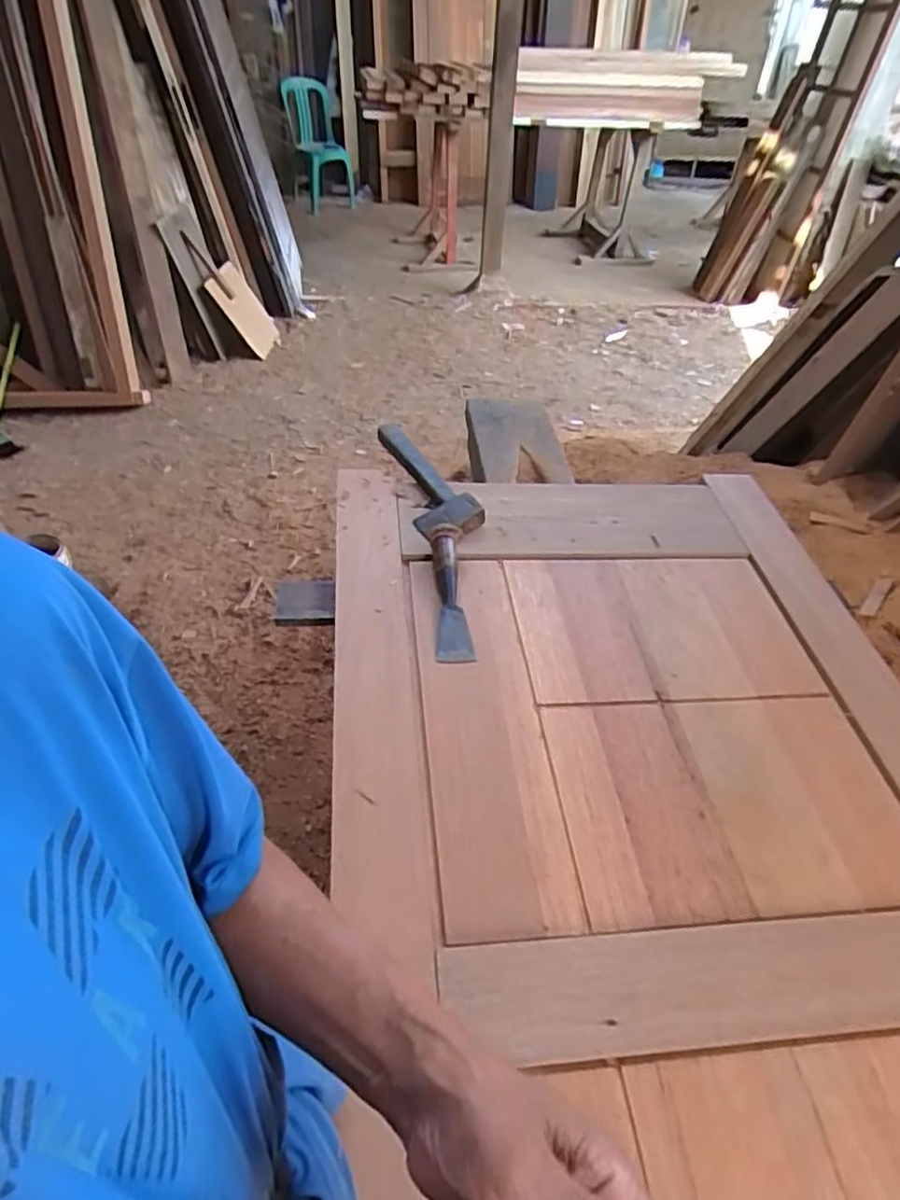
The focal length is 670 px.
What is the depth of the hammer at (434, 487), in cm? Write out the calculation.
Opposite edges: (377, 429), (481, 526)
True span across the line of sight ~ 25.5 cm
Apparent span = sqrt((481 - 377)**2 + (526 - 429)**2) = 142 px
Distance from the camera = focal length * true span / apparent span = 670 * 25.5 / 142 = 120.3 cm
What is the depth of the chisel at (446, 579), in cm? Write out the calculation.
Opposite edges: (437, 532), (458, 664)
True span across the line of sight ~ 20.4 cm
Apparent span = sqrt((458 - 437)**2 + (664 - 532)**2) = 134 px
Distance from the camera = focal length * true span / apparent span = 670 * 20.4 / 134 = 102.0 cm
